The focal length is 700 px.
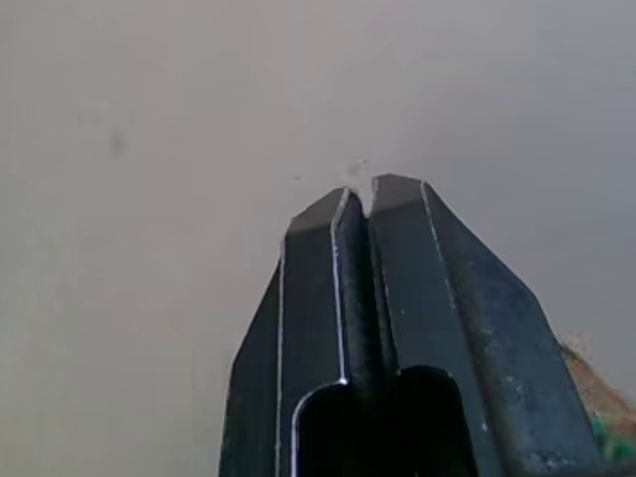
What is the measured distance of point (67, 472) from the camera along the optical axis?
0.136 m

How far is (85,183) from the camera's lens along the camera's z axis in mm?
164

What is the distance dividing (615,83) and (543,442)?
84 mm

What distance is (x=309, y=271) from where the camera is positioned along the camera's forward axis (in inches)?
3.04

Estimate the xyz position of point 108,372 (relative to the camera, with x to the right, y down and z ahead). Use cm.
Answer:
(-4.2, 2.6, 14.1)

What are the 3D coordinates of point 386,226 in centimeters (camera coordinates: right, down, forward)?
(0.8, -0.1, 7.8)

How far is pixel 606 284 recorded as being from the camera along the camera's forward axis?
10.7cm

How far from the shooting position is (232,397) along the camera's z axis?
0.072 m

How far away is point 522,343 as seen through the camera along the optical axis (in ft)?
0.214

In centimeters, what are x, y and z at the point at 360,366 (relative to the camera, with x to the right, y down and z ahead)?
(0.4, 1.2, 6.7)

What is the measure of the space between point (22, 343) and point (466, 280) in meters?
0.116

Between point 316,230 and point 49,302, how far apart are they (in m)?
0.093

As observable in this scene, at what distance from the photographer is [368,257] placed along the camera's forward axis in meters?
0.080

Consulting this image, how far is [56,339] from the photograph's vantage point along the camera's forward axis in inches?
5.88

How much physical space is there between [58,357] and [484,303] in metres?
0.108

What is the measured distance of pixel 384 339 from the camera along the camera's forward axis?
0.230ft

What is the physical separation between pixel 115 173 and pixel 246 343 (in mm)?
98

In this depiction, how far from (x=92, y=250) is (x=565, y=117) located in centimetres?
10.2
